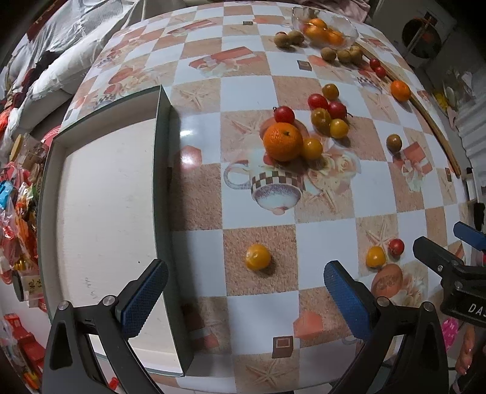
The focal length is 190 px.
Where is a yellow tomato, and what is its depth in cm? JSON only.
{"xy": [257, 257], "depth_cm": 14.5}
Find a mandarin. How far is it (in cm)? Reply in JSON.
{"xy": [282, 141], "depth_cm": 15.1}
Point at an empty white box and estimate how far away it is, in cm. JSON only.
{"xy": [106, 194], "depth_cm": 17.0}
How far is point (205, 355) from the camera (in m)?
0.143
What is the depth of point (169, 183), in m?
0.175
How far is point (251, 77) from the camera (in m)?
0.199
